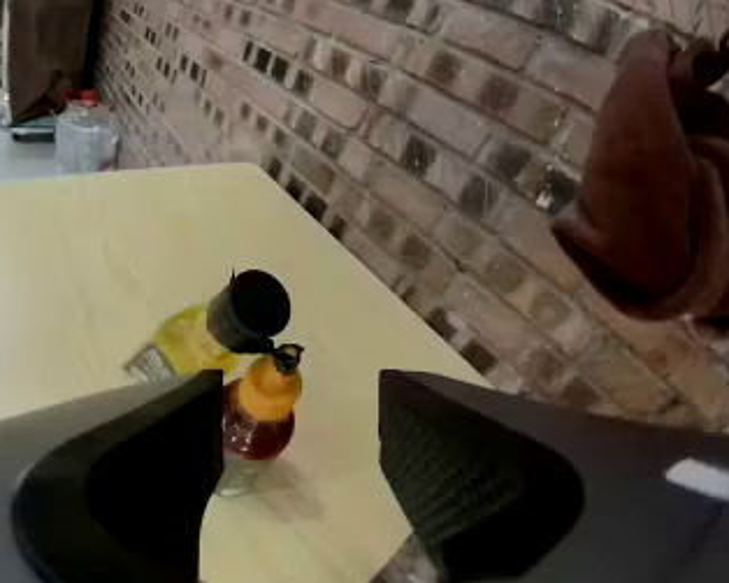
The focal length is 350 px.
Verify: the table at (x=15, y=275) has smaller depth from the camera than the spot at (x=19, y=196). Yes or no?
yes
